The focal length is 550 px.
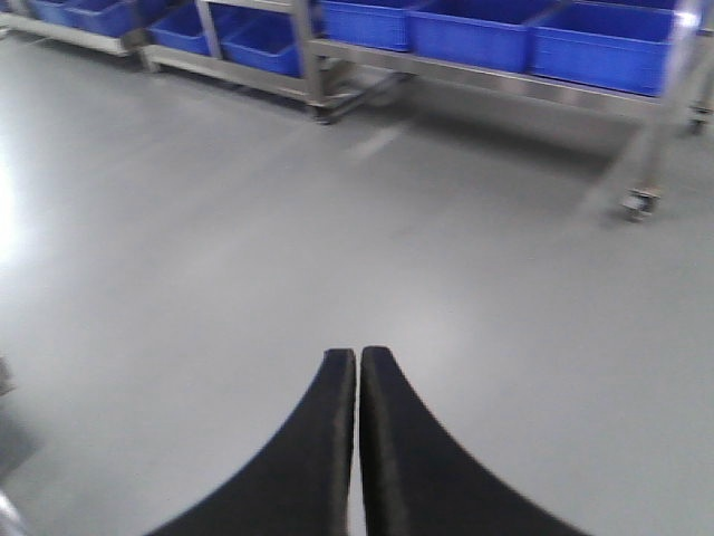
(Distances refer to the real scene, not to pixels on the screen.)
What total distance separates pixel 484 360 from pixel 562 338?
0.701 feet

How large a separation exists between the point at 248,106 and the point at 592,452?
2.187 meters

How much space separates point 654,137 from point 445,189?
67.1 centimetres

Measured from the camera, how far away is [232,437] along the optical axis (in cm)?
126.9

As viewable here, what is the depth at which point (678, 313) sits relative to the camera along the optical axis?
1.450 meters

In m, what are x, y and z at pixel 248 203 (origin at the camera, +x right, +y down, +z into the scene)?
(-0.397, -0.170, 2.041)

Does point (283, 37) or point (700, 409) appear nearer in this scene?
point (700, 409)

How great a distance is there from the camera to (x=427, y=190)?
6.614ft

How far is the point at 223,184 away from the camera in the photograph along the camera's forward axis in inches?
85.21

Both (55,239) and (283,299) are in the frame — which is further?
(55,239)

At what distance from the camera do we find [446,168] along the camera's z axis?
2.124 metres

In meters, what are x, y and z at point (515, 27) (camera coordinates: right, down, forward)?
(0.512, -0.711, 1.777)

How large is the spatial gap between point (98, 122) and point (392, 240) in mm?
1783

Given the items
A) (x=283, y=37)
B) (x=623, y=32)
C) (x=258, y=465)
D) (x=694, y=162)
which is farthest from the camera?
(x=283, y=37)

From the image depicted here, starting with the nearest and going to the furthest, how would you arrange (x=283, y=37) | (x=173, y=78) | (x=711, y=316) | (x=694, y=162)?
1. (x=711, y=316)
2. (x=694, y=162)
3. (x=283, y=37)
4. (x=173, y=78)

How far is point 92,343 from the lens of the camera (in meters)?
1.536

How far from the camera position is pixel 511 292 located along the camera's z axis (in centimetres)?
156.0

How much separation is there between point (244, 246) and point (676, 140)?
1.674 m

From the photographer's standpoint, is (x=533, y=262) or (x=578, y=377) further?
(x=533, y=262)

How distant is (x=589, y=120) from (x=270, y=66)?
1.459 metres

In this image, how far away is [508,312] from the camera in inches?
59.02

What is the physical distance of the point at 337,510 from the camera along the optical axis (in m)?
0.064

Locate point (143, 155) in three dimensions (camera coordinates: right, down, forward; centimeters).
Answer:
(-92.0, -40.8, 240.8)
